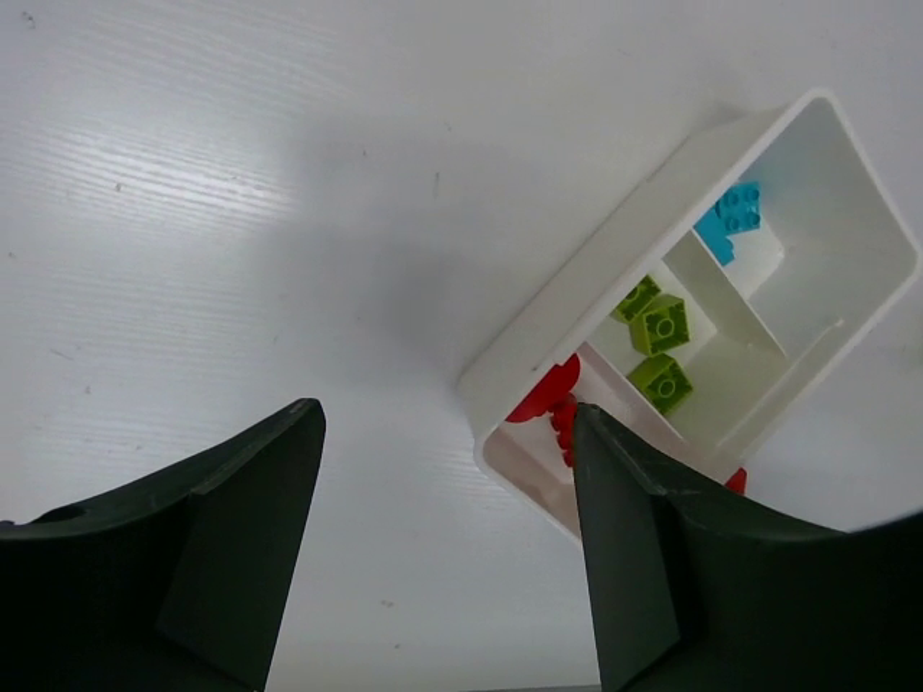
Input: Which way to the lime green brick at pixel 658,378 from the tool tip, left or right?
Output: Right.
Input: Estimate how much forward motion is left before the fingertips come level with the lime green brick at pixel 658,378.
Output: About 15.4 cm.
